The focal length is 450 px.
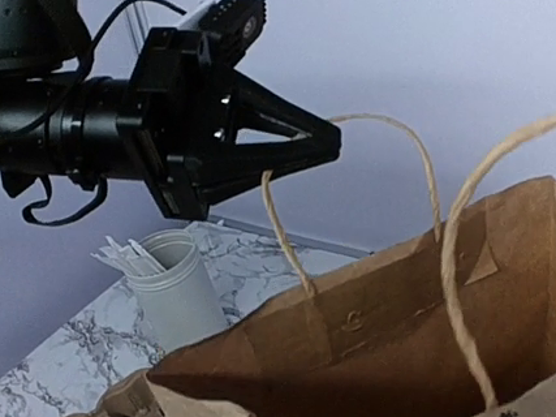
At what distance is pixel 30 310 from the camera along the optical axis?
72.2 centimetres

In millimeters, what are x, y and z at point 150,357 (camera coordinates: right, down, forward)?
(-192, 218, 624)

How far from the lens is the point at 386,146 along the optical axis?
63.3cm

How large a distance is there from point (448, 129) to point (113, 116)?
0.46 m

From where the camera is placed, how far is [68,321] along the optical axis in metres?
0.74

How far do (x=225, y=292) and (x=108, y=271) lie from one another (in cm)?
29.2

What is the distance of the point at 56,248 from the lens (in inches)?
29.98

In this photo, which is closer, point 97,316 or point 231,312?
point 231,312

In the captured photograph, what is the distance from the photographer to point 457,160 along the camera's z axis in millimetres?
568

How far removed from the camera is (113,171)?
22.6 centimetres

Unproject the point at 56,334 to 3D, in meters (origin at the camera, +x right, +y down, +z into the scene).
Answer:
(-0.397, 0.218, 0.715)

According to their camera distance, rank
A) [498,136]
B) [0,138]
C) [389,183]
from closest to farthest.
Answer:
[0,138], [498,136], [389,183]

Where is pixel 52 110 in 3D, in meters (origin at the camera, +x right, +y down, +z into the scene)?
(-0.120, -0.052, 0.214)

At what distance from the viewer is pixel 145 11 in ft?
2.68

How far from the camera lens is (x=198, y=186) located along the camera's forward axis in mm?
223

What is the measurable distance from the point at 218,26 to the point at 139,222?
0.72 m

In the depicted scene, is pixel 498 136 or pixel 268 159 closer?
pixel 268 159

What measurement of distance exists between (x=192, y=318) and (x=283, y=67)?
39.7cm

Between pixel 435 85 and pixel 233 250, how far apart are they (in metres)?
0.47

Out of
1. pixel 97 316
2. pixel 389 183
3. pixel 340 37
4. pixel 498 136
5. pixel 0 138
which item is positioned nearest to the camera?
pixel 0 138

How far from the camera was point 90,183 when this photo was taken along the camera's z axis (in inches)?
9.14

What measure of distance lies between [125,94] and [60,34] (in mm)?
68

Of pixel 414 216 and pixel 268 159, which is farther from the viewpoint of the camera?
pixel 414 216
